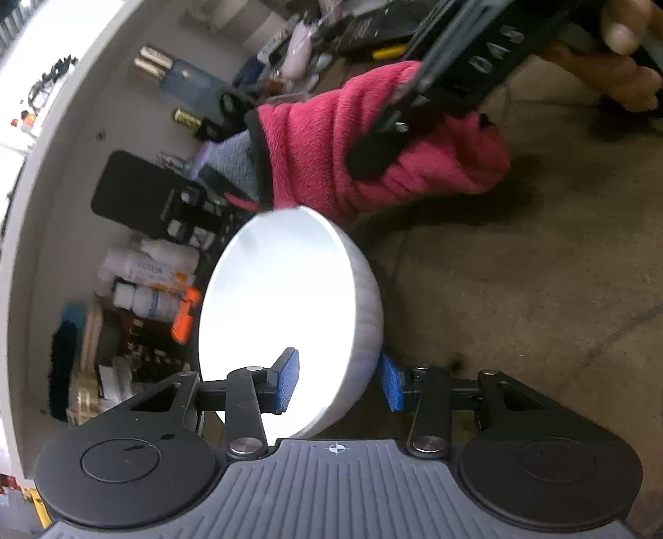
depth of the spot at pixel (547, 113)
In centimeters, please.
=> 14.3
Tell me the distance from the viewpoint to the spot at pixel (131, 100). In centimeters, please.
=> 30.1
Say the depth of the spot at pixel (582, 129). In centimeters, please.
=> 12.5
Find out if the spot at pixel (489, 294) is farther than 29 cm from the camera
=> no
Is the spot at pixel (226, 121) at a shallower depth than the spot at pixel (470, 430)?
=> no
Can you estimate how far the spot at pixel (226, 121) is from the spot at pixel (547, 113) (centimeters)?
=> 36.5
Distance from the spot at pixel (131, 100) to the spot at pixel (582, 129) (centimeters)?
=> 49.2
